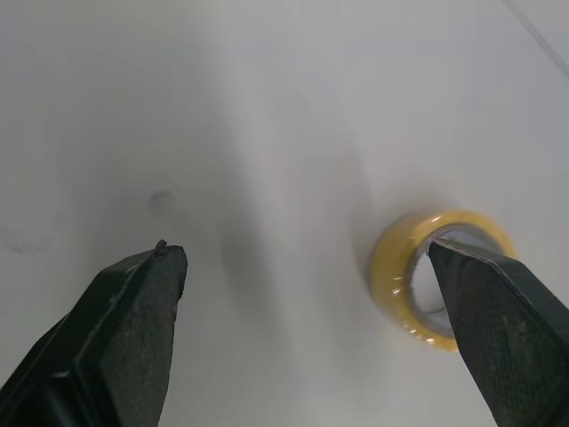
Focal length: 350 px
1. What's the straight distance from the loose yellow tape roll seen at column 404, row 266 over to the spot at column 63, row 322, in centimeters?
roughly 9.3 centimeters
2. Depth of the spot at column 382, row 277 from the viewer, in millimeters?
roughly 116 millimeters
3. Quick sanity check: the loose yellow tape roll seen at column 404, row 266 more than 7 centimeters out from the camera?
yes
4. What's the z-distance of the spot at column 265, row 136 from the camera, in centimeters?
roughly 11.9 centimeters
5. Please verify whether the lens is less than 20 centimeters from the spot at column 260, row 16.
yes
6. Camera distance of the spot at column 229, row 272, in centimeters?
roughly 11.4 centimeters
